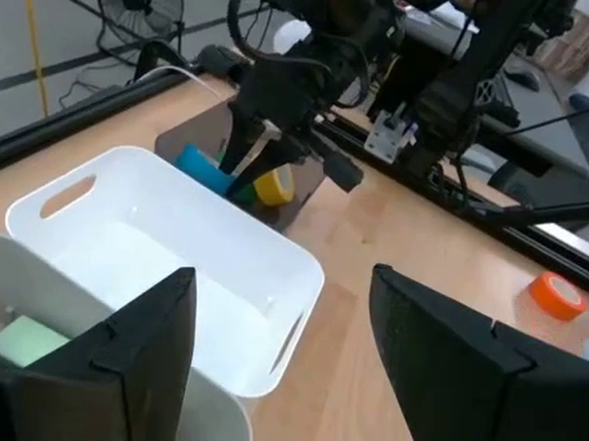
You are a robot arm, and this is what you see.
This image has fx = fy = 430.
Please estimate the fingertips' distance from the blue tape roll. A rough figure will do.

roughly 305 mm

